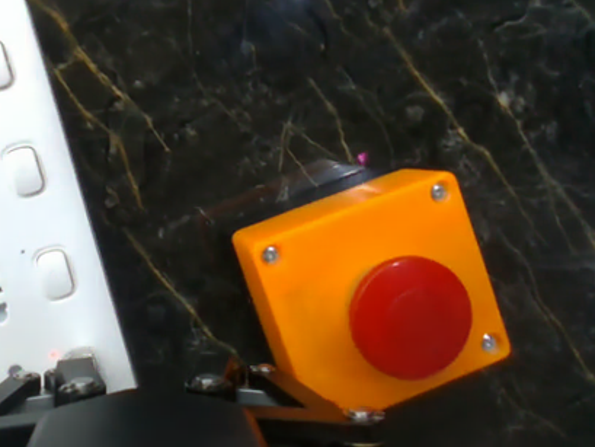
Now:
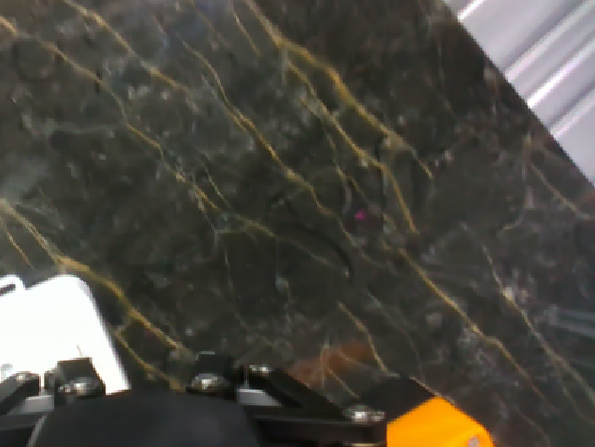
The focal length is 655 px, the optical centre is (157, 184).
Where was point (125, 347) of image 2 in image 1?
[65, 89]
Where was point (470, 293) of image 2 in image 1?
[459, 90]
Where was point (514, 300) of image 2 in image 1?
[509, 107]
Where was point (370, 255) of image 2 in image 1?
[350, 29]
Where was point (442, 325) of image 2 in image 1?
[424, 121]
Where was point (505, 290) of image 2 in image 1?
[500, 95]
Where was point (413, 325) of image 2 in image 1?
[391, 116]
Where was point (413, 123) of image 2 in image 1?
out of view
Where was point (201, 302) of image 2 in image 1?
[155, 52]
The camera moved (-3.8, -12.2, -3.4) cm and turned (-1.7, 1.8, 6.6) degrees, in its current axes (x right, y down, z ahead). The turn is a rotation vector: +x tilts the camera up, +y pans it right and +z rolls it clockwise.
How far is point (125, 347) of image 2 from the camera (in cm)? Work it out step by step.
In image 1: (65, 89)
Lens distortion: small
Corrected for the turn = (65, 89) rotated by (1.7, -1.8, -6.6) degrees = (32, 81)
Parallax in y = 81 − 347 = -266 px
Pixels from centre = 81 − 184 = -103 px
Depth = (focal length × move down − pixels from centre × move ahead) / parallax = (655 × (-12.2) − (-103) × (-3.4)) / (-266) = (-7991 − 350.2) / (-266) = -8341.2 / (-266) = 31.4 cm
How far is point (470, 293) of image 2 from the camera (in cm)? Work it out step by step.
In image 1: (459, 90)
Lens distortion: small
Corrected for the turn = (459, 90) rotated by (1.7, -1.8, -6.6) degrees = (422, 39)
Parallax in y = 39 − 293 = -254 px
Pixels from centre = 39 − 184 = -145 px
Depth = (focal length × move down − pixels from centre × move ahead) / parallax = (655 × (-12.2) − (-145) × (-3.4)) / (-254) = (-7991 − 493) / (-254) = -8484 / (-254) = 33.4 cm
